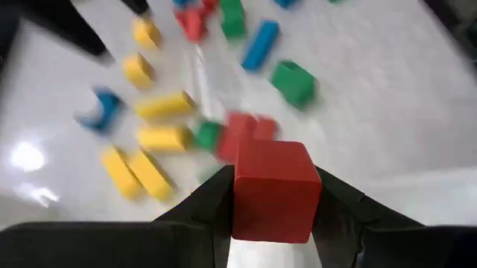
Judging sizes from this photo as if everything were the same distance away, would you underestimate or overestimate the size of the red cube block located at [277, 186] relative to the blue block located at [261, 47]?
Overestimate
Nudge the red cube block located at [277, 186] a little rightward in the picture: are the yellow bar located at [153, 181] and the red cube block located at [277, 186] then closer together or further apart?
Further apart
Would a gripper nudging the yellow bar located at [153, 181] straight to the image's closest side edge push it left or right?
Left
